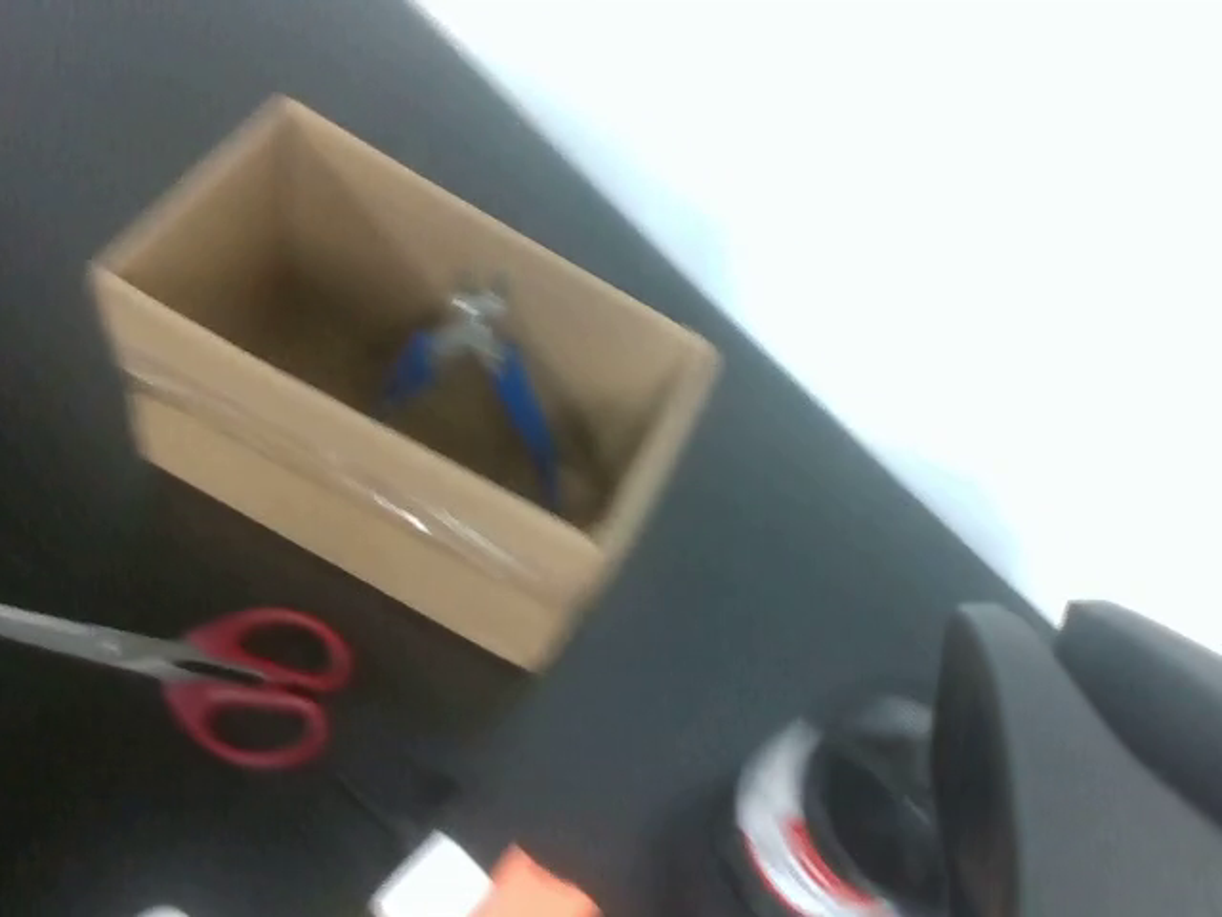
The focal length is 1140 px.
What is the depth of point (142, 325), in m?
0.381
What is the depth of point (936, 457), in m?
0.572
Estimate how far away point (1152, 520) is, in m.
0.505
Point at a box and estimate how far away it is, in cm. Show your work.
Location: (260, 300)
Edges: (285, 535), (475, 210)
Apparent size = √((475 - 285)² + (535 - 210)²) = 376 px
True size ≈ 15.7 cm
Depth = focal length × true size / apparent size = 1140 × 15.7 / 376 = 47.6 cm
